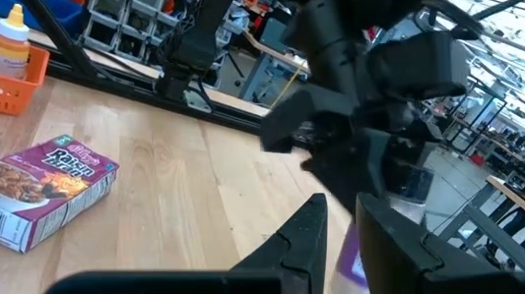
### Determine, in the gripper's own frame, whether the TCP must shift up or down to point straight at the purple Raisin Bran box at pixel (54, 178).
down

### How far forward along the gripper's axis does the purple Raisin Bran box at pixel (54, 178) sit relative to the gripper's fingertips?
7.1 in

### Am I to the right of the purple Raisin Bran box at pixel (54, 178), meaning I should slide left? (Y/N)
Y

